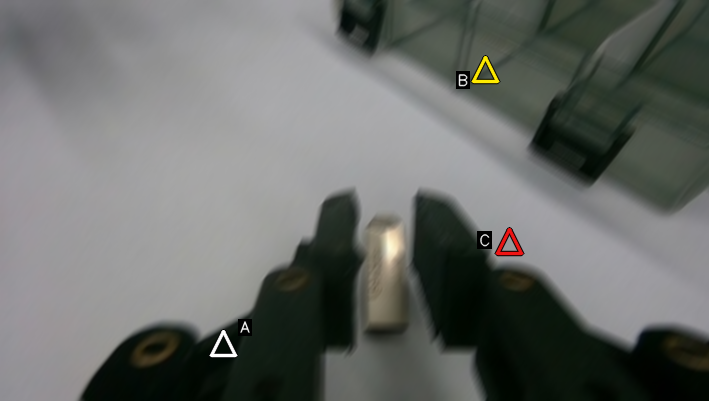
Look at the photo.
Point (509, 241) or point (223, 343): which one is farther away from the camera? The farther one is point (509, 241).
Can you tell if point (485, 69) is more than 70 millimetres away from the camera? Yes
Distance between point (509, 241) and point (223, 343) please ~99 millimetres
